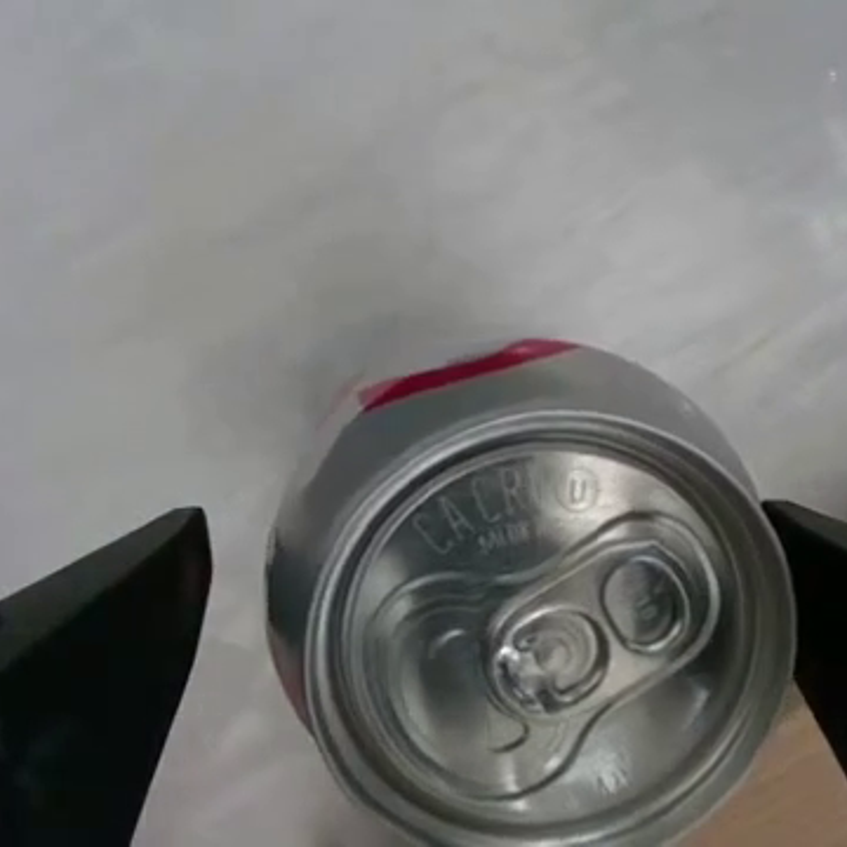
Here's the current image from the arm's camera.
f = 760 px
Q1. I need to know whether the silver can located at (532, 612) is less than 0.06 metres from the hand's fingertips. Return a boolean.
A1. True

